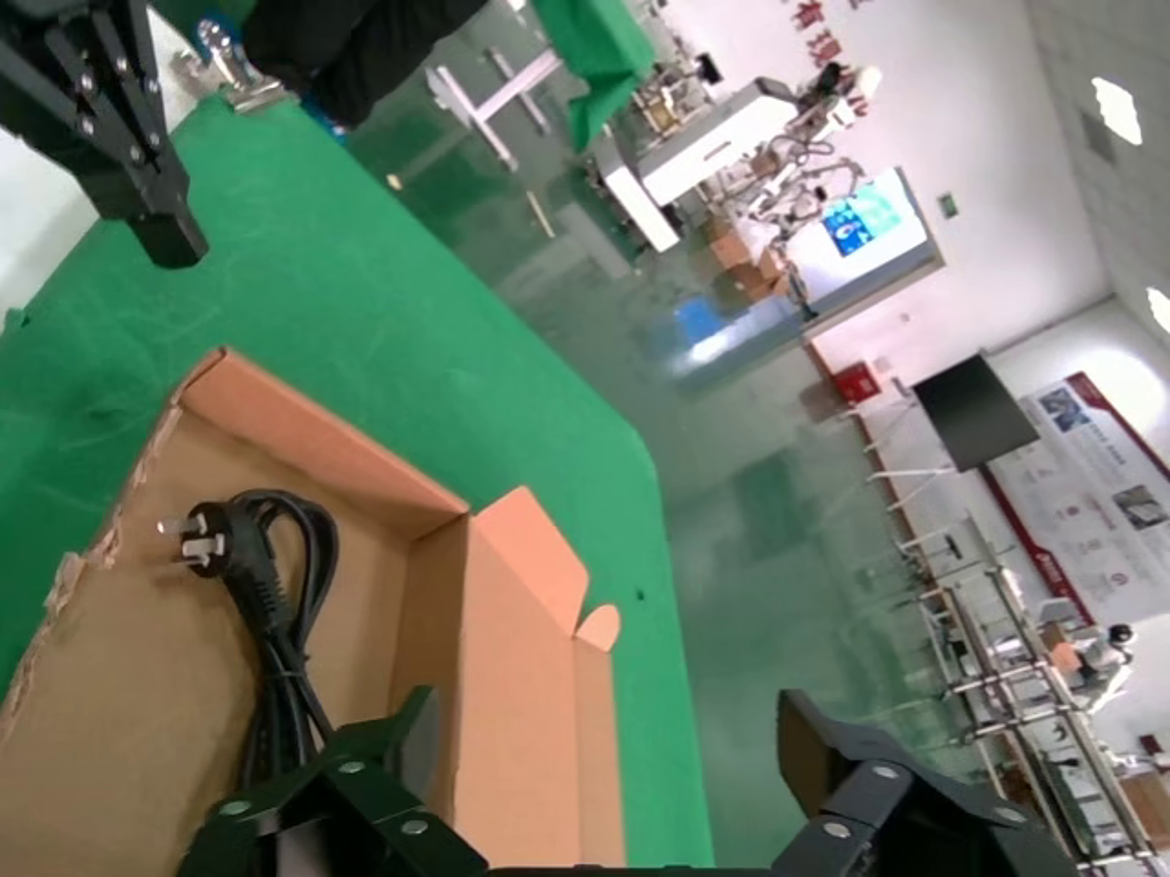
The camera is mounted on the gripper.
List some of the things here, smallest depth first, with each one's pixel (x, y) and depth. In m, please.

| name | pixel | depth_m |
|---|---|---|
| cardboard box | [125, 718] | 0.291 |
| black power cord | [227, 541] | 0.332 |
| white poster board | [1088, 503] | 5.173 |
| cardboard box | [728, 247] | 5.886 |
| black monitor | [973, 413] | 5.942 |
| cardboard box | [766, 278] | 6.015 |
| blue display screen | [869, 214] | 6.089 |
| red box | [856, 382] | 6.796 |

